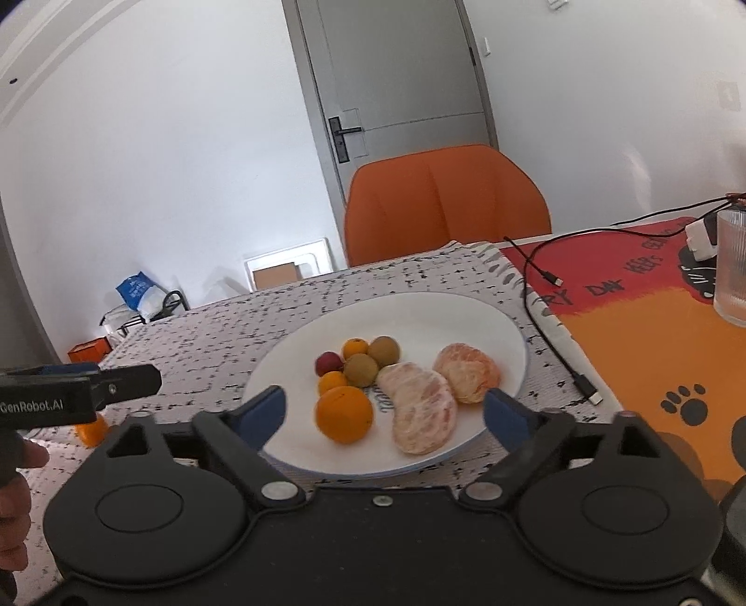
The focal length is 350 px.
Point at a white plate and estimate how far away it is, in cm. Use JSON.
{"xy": [425, 322], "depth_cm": 30.8}
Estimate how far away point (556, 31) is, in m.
0.719
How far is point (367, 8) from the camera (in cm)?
125.5
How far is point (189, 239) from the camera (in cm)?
172.1
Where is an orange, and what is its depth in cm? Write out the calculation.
Pixel: (343, 409)
Edges: (344, 386), (344, 444)
Span in the image = 444 - 386 = 58 px
Actual span ≈ 3.8 cm
Distance = focal length * actual span / span in the image = 350 * 3.8 / 58 = 22.9 cm
